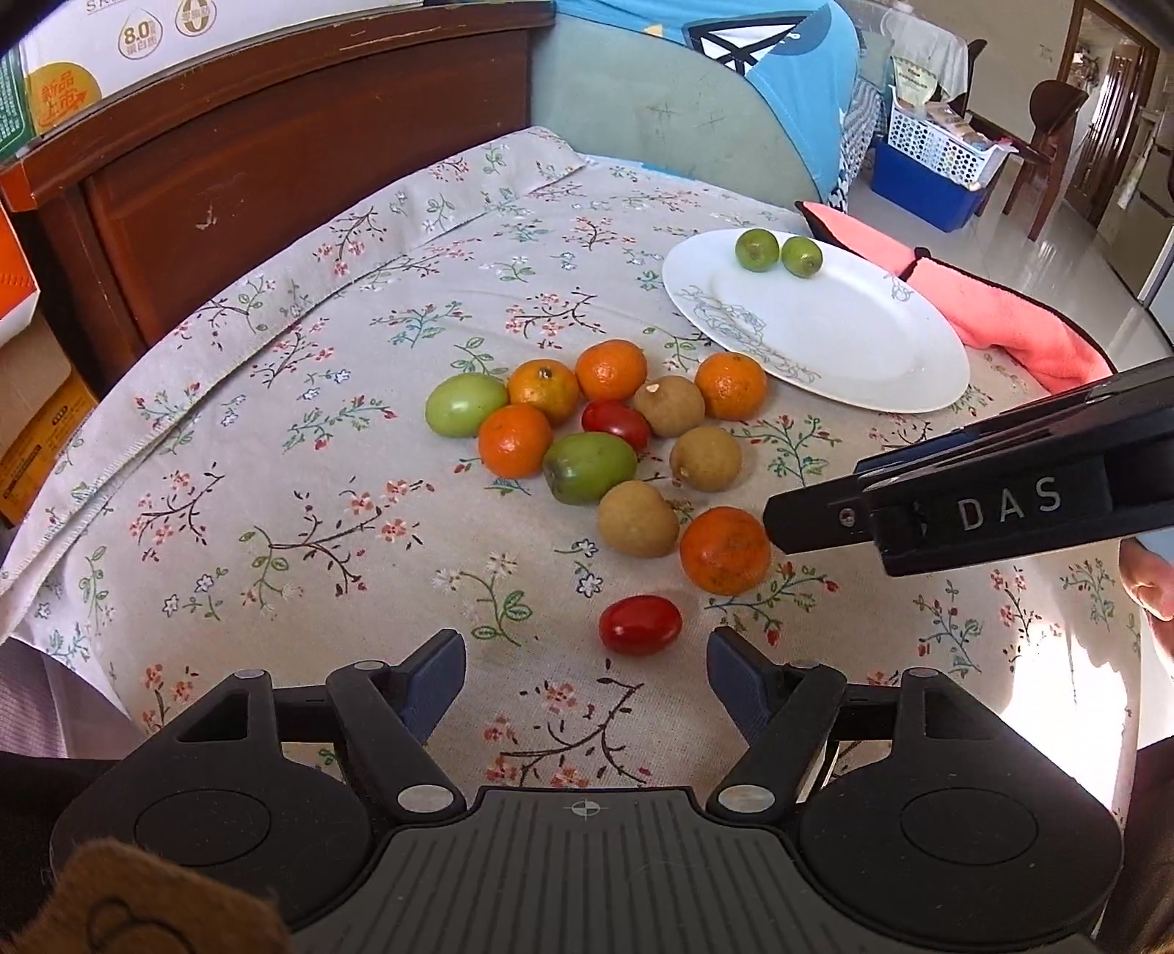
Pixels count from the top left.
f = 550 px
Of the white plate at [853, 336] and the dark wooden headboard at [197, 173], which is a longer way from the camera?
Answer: white plate
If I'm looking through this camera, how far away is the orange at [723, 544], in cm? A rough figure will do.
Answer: 18
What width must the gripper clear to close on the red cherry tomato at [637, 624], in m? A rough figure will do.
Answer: 0.03
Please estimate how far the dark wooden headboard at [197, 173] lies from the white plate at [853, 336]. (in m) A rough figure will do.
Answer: 0.41
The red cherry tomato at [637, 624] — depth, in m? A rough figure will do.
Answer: 0.17
